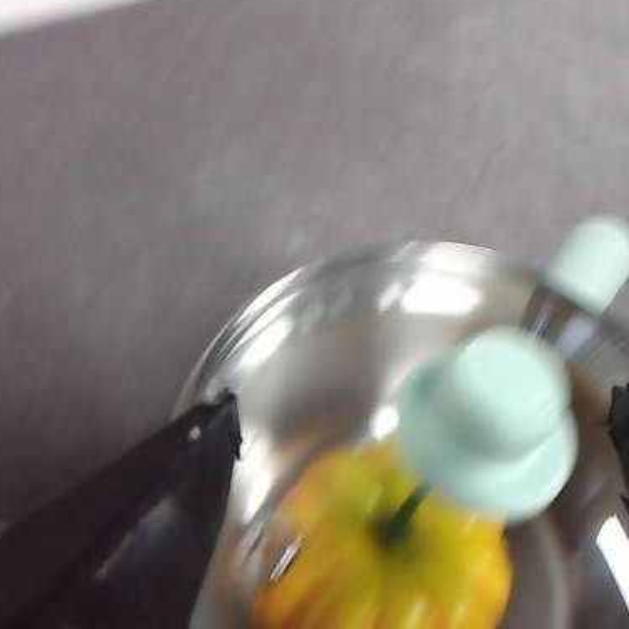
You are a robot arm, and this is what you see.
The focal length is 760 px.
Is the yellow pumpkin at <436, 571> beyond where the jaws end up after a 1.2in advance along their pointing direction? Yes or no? yes
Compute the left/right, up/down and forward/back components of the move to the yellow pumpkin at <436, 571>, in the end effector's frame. right: 0.1in / down: 4.1in / forward: 2.8in
